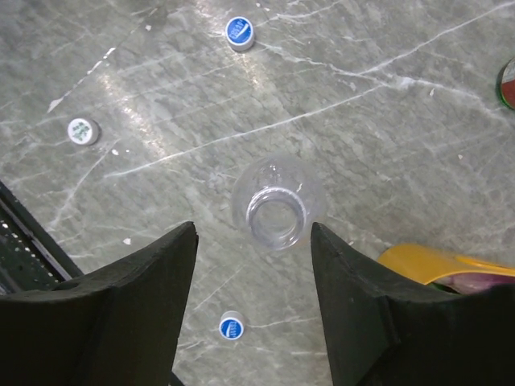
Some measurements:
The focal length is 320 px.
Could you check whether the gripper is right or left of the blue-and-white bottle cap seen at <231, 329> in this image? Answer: right
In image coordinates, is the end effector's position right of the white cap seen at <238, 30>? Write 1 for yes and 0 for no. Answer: 1
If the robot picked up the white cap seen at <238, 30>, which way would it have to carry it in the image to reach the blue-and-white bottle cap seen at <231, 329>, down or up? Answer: down
